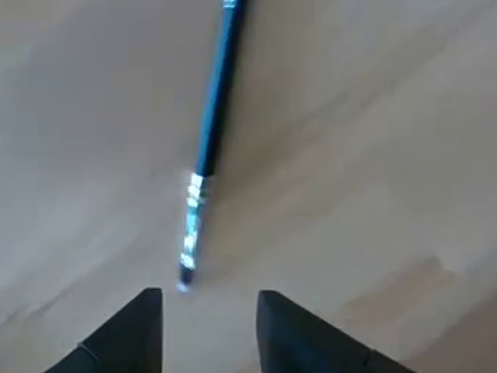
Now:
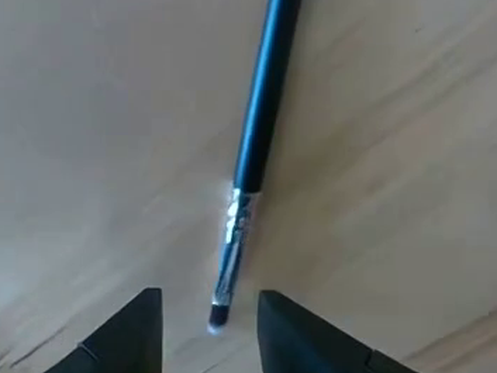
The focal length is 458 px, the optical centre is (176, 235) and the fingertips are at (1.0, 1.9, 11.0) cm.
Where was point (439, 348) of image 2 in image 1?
[357, 303]
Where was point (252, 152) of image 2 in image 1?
[208, 144]
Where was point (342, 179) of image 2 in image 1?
[278, 172]
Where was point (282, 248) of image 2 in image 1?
[233, 224]
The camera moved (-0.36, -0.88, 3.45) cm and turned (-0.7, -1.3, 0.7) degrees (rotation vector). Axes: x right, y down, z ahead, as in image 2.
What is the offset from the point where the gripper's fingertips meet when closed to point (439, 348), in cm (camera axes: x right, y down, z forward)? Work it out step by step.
Same point in image 1: (357, 303)
Lens distortion: small
Corrected for the turn = (357, 303) rotated by (0.7, 1.3, -0.7) degrees = (370, 296)
Shift in x = 370 - 439 = -69 px
Pixels from centre = 370 - 176 = 194 px
Depth = (focal length × move right - pixels from centre × move ahead) / shift = (458 × (-0.36) - 194 × 3.45) / (-69) = (-164.88 - 669.3) / (-69) = -834.18 / (-69) = 12.1 cm
Right of the camera = (x - centre x) × depth / focal length = (439 - 176) × 12.1 / 458 = 6.9 cm
Down from the camera = (y - centre y) × depth / focal length = (348 - 235) × 12.1 / 458 = 3.0 cm
From the fingertips = (right, down, depth) - fingertips = (6.9, 3.0, 12.1) - (1.0, 1.9, 11.0) = (5.9, 1.1, 1.1) cm
Is that point where the fingertips would close? no
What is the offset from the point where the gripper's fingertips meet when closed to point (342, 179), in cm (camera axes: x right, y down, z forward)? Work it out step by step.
Same point in image 1: (278, 172)
Lens distortion: small
Corrected for the turn = (278, 172) rotated by (0.7, 1.3, -0.7) degrees = (288, 165)
Shift in x = 288 - 342 = -54 px
Pixels from centre = 288 - 176 = 112 px
Depth = (focal length × move right - pixels from centre × move ahead) / shift = (458 × (-0.36) - 112 × 3.45) / (-54) = (-164.88 - 386.4) / (-54) = -551.28 / (-54) = 10.2 cm
Right of the camera = (x - centre x) × depth / focal length = (342 - 176) × 10.2 / 458 = 3.7 cm
Down from the camera = (y - centre y) × depth / focal length = (179 - 235) × 10.2 / 458 = -1.2 cm
From the fingertips = (right, down, depth) - fingertips = (3.7, -1.2, 10.2) - (1.0, 1.9, 11.0) = (2.7, -3.1, -0.8) cm
Is that point where the fingertips would close? no
